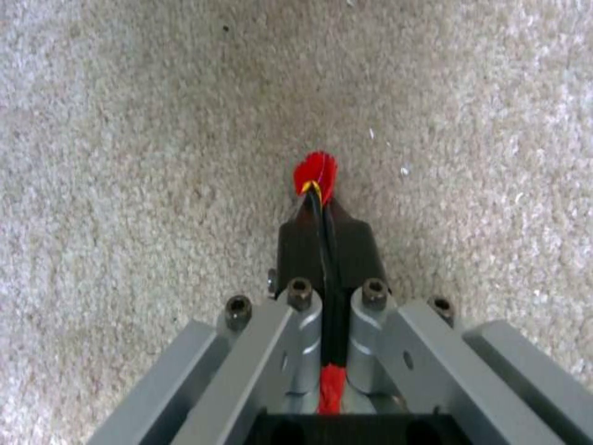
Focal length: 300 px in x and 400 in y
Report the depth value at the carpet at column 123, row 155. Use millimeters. 138
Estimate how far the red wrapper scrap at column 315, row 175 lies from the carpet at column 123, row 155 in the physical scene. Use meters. 0.089
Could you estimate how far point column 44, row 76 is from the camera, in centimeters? 14.3
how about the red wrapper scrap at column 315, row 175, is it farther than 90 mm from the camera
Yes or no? Yes
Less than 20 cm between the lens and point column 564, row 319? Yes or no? Yes
